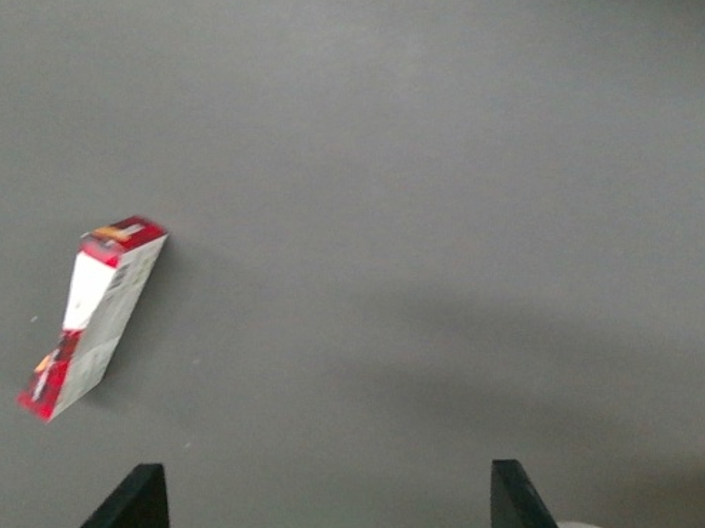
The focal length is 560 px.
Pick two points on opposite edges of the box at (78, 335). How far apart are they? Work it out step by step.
Actual span ≈ 22.7 cm
Endpoints: (41, 416), (134, 216)
Span in the image = √((134 − 41)² + (416 − 216)²) = 221 px
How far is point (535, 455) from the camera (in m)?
0.63
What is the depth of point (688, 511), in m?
0.62
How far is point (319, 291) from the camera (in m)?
0.61
